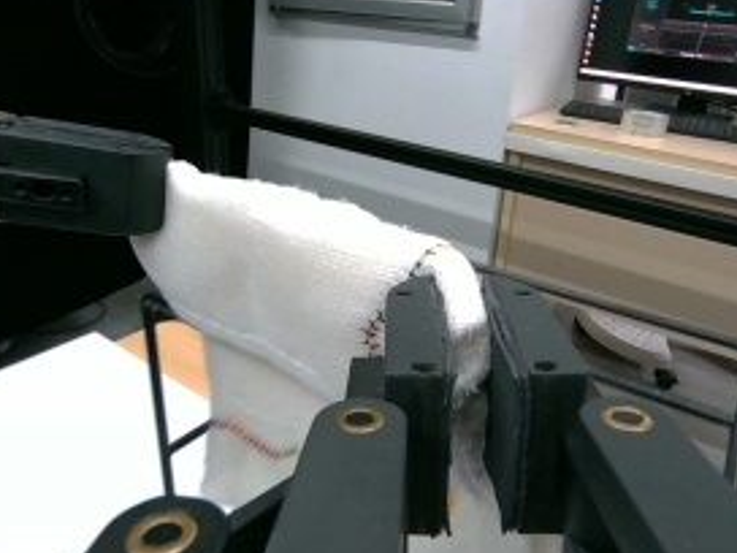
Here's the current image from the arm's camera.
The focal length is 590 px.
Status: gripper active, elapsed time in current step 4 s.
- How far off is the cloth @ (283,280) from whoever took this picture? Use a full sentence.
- In this image, the depth of the cloth @ (283,280) is roughly 14.9 cm.
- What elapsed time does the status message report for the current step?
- The status message reports an elapsed time of 4 s for the current step.
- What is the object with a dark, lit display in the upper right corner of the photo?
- The object in the upper right corner is a computer monitor.
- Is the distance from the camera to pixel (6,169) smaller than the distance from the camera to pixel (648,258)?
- yes
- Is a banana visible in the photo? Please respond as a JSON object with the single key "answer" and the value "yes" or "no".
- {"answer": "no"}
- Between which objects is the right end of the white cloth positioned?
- The right end of the white cloth is between the two dark jaws of the gripper in the foreground.
